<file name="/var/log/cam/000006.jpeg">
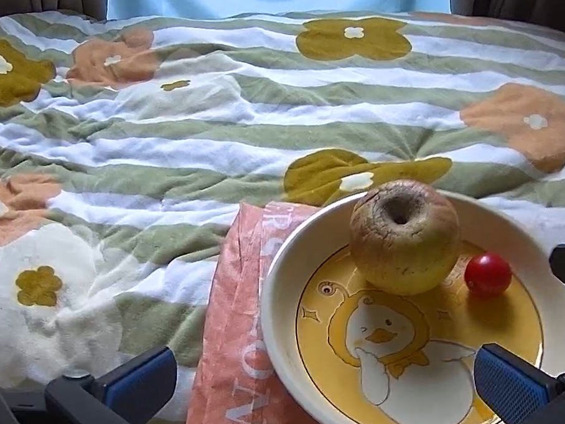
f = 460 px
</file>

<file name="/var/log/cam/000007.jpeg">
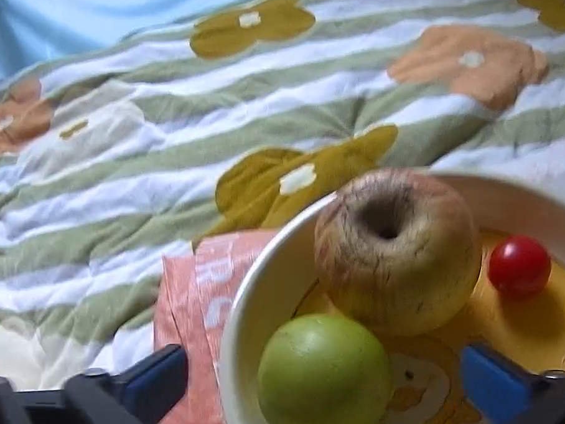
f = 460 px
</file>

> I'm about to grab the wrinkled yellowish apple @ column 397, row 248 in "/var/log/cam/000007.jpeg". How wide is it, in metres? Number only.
0.070
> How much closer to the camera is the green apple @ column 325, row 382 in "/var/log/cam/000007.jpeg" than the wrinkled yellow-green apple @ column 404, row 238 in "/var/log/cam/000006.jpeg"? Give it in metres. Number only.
0.119
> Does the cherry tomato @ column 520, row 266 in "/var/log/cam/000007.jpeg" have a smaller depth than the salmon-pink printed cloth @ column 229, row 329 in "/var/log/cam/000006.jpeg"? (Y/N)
Y.
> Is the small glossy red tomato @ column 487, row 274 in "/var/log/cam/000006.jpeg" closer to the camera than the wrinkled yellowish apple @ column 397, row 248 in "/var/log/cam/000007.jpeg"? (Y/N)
N.
